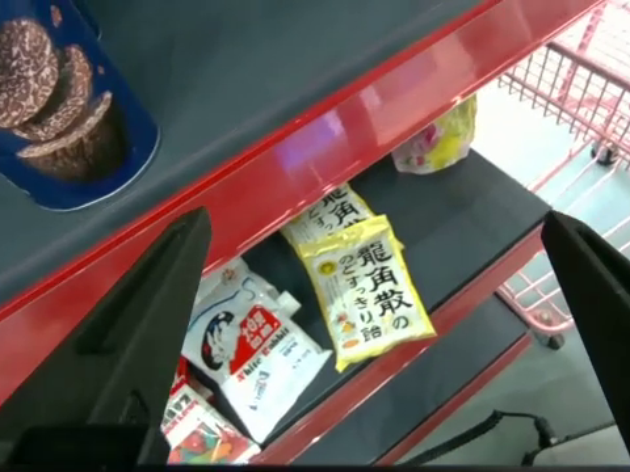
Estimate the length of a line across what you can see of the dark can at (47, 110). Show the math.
Real span ≈ 6.3 cm
Endpoints: (1, 172), (98, 43)
Apparent span = sqrt((98 - 1)^2 + (172 - 43)^2) = 161 px
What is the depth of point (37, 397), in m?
0.069
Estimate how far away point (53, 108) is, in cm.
15.3
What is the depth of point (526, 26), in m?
0.237
